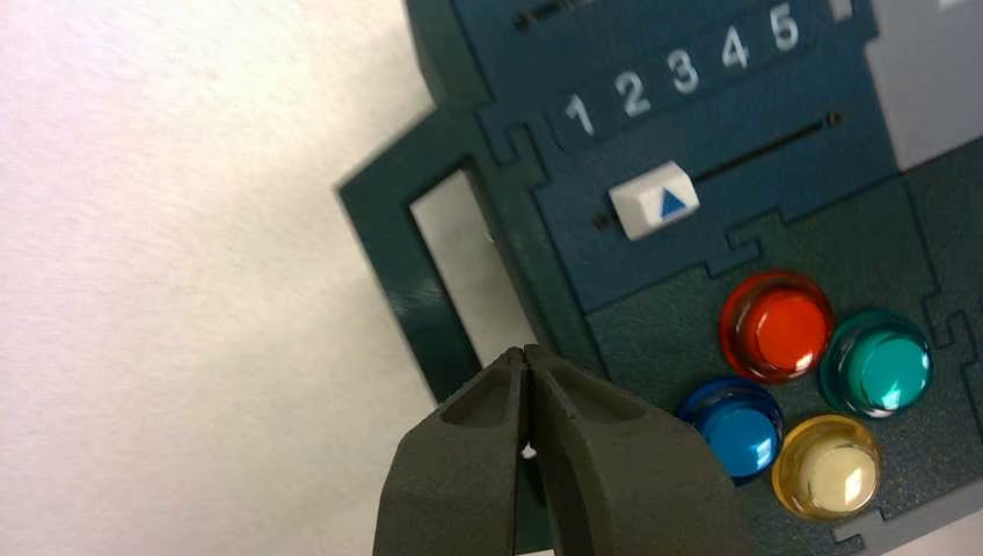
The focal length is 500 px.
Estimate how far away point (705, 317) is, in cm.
14.2
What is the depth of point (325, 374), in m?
0.229
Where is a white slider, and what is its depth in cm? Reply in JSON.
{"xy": [653, 198], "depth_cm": 12.9}
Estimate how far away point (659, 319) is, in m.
0.141
